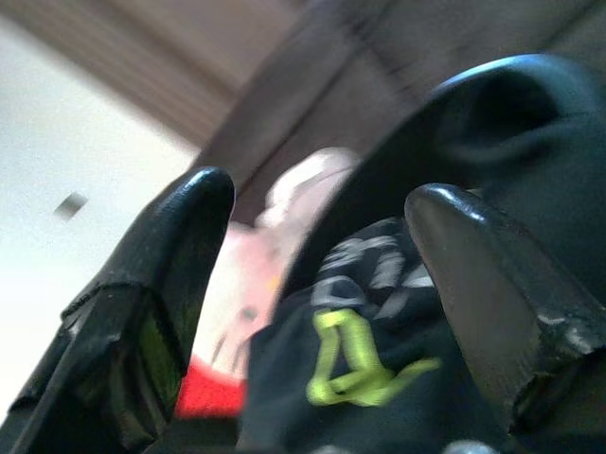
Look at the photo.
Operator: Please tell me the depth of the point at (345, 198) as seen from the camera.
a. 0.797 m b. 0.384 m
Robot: b. 0.384 m
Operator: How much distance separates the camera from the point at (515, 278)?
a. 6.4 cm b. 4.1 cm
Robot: a. 6.4 cm
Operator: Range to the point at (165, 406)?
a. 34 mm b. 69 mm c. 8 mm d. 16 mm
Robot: b. 69 mm
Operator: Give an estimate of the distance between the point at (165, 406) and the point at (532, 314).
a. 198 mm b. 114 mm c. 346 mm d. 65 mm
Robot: d. 65 mm
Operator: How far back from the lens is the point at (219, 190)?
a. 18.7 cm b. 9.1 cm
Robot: b. 9.1 cm
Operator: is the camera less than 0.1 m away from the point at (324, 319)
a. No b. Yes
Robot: a. No
